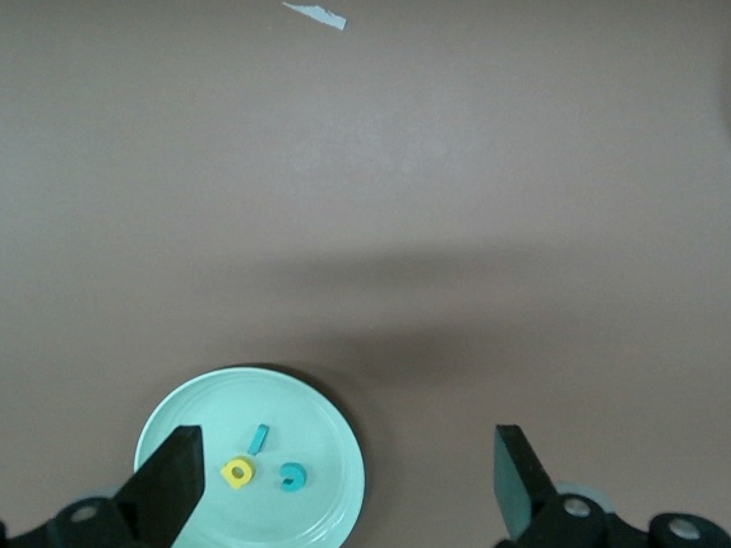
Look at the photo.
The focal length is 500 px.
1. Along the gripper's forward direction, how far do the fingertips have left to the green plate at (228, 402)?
Estimated 26.2 centimetres.
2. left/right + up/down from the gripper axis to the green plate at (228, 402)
Shift 12.4 centimetres to the left and 9.6 centimetres down.
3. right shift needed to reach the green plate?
No
